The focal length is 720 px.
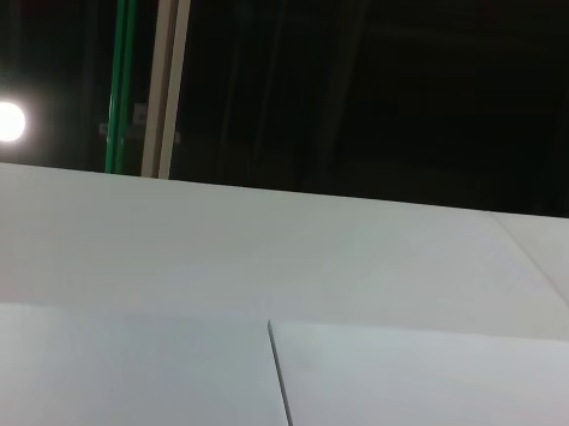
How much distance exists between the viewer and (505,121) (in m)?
2.57

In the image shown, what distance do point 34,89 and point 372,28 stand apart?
3.543 ft

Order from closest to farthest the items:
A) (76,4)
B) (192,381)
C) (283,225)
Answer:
(192,381) < (283,225) < (76,4)

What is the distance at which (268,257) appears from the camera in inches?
37.25

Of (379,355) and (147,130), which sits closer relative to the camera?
(379,355)

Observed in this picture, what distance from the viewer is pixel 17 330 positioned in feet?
2.32

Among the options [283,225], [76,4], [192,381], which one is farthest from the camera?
[76,4]

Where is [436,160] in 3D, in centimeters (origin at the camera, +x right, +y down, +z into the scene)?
(53.6, -18.7, 260.0)

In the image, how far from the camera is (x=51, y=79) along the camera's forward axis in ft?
7.34

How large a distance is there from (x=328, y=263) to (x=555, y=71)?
72.52 inches

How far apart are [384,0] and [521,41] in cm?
49.7

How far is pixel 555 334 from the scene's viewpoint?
905 millimetres

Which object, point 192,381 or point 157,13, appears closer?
point 192,381

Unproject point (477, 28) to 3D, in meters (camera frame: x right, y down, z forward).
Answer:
(0.617, -0.595, 2.369)

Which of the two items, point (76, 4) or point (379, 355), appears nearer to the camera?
point (379, 355)

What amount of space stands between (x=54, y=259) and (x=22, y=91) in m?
1.57

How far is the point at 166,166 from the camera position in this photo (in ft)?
7.99

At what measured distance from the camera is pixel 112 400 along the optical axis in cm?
64.5

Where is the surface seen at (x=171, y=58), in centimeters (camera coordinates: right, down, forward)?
(-35.1, -48.0, 223.4)

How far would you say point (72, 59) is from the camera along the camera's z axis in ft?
7.25

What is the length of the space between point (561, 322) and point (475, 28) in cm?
162.9

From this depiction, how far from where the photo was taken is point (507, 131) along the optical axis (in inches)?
101.84

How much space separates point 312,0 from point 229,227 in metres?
1.41
